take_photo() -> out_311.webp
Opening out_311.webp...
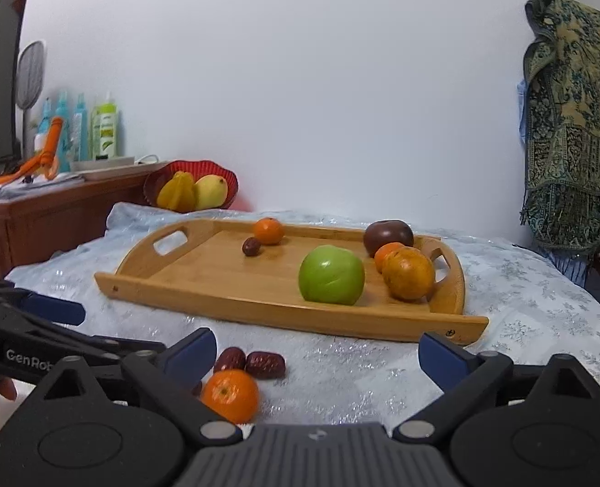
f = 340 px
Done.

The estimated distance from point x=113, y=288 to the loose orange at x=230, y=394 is 8.1 inches.
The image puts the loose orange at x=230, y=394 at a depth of 7.4 inches.
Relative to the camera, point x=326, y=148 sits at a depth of 31.6 inches.
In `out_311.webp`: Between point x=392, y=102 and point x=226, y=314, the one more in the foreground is point x=226, y=314.
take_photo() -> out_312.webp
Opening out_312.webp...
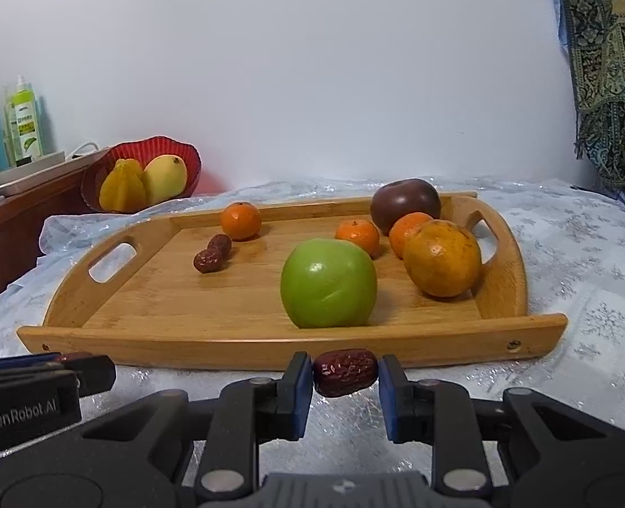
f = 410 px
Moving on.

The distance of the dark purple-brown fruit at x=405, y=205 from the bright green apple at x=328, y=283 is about 6.4 inches.
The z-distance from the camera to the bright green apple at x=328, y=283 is 8.9 inches.
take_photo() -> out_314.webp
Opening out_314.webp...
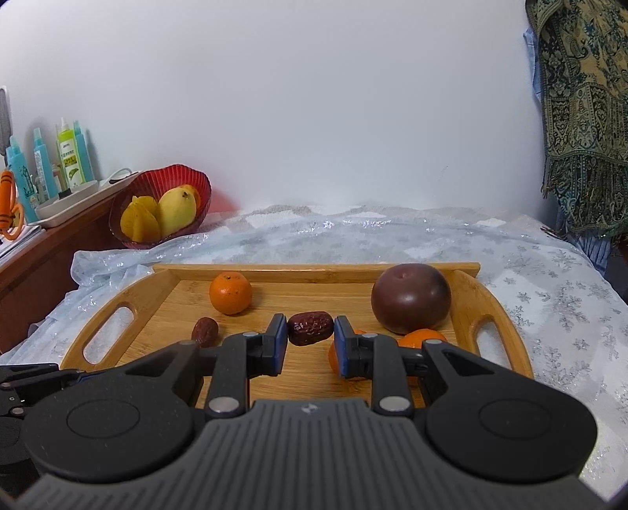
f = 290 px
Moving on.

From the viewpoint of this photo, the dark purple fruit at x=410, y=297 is 8.2 inches away.
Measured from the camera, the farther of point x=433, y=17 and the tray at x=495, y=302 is point x=433, y=17.
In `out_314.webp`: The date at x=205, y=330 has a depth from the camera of 9.1 inches.
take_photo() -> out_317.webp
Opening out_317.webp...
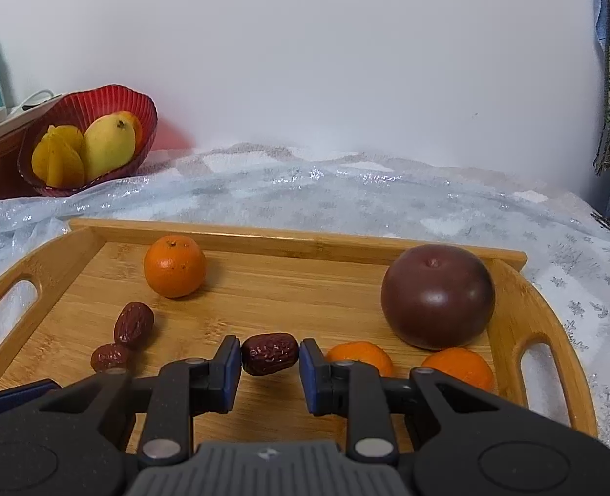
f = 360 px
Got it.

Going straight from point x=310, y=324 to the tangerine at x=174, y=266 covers 3.6 inches.
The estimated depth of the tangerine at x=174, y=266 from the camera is 8.5 inches.
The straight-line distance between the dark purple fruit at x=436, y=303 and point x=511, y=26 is 18.9 inches.
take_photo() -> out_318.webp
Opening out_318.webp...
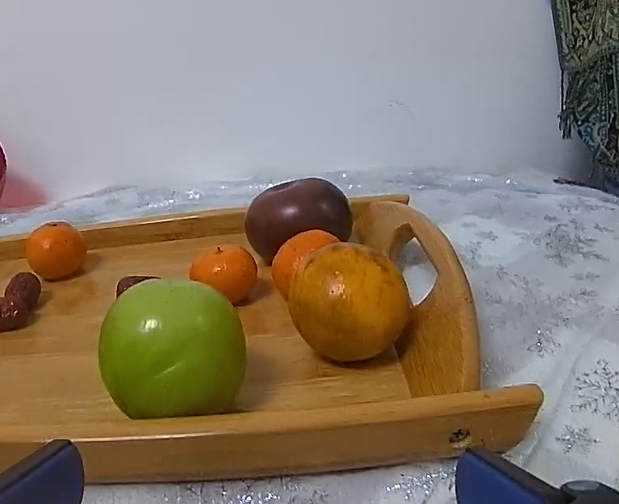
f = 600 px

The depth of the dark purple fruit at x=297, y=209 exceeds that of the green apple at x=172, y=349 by 5.8 inches.
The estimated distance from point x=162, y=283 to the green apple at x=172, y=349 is 1.2 inches.
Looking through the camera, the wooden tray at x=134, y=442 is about 7.8 inches away.
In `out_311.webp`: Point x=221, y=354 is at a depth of 9.4 inches.
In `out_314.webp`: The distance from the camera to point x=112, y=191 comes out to 20.5 inches.
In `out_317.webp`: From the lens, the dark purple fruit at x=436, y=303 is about 6.9 inches away.
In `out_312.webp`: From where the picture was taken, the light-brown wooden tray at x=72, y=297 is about 12.2 inches away.
